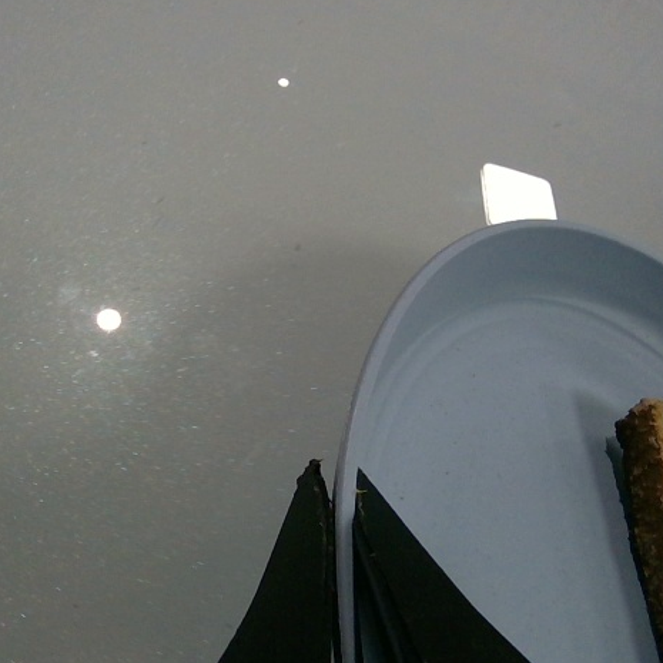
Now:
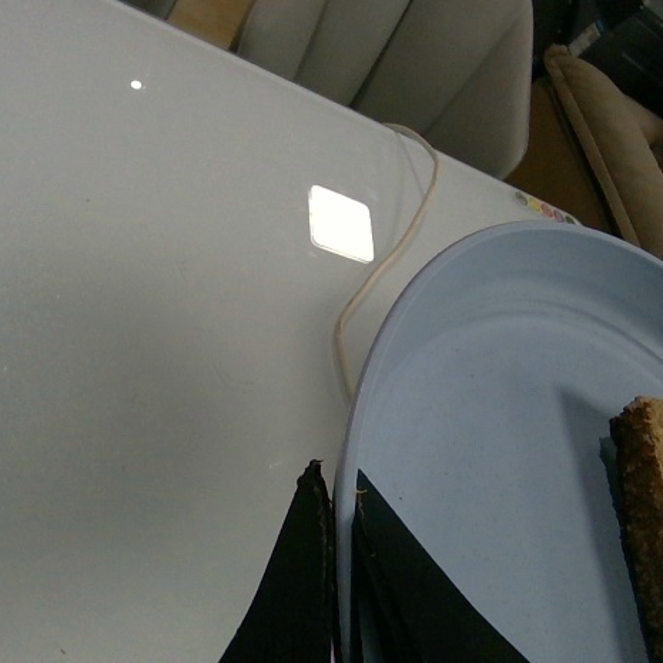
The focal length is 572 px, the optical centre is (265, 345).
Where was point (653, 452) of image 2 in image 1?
moved
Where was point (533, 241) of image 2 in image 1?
moved
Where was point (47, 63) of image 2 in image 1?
out of view
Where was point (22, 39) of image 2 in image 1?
out of view
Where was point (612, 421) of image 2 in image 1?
moved
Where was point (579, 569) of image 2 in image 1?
moved
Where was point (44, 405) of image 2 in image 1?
hidden
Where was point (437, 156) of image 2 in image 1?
out of view
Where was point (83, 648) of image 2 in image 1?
out of view
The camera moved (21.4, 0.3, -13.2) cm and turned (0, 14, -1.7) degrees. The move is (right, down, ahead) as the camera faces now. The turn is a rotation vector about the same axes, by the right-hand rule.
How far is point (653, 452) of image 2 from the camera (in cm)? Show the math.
Match in image 1: it moved, so can't triangulate
Depth by eye ≈ 14.7 cm
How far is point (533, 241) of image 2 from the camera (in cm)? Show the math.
Match in image 1: it moved, so can't triangulate
Depth by eye ≈ 14.5 cm
